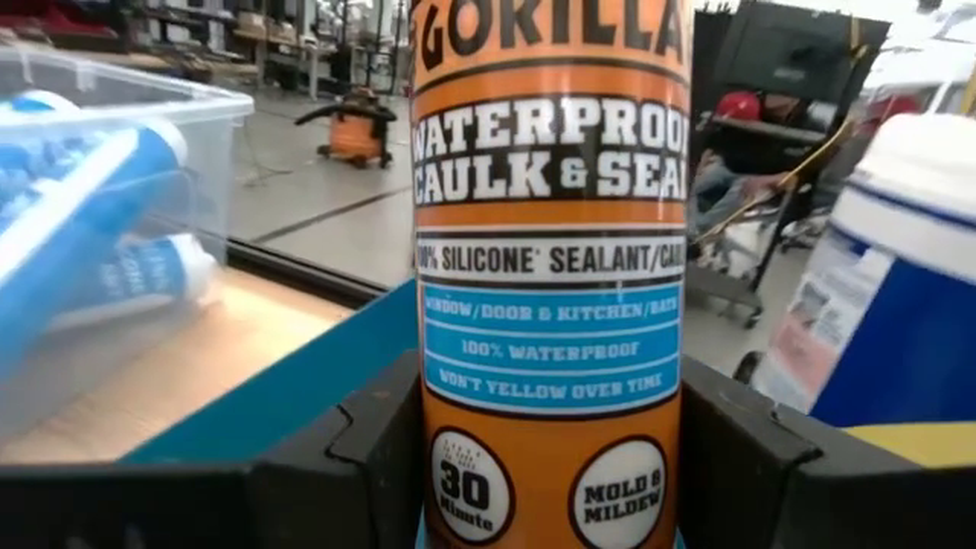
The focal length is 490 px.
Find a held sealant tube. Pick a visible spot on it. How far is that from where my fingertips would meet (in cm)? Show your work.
Where the fingertips would meet: pixel (538, 361), depth: about 10.9 cm
Held sealant tube: pixel (551, 290), depth: about 6.6 cm
Forward = object depth - fingertip depth = 6.6 - 10.9 = -4.3 cm
Right of the fingertips: about -0.2 cm
Down from the fingertips: about -1.7 cm
Straight-line distance = sqrt(forward^2 + right^2 + down^2) = sqrt((-4.3)^2 + (-0.2)^2 + (-1.7)^2) = 4.6 cm
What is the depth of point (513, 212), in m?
0.07
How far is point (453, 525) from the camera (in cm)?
7.6
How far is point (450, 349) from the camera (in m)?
0.07
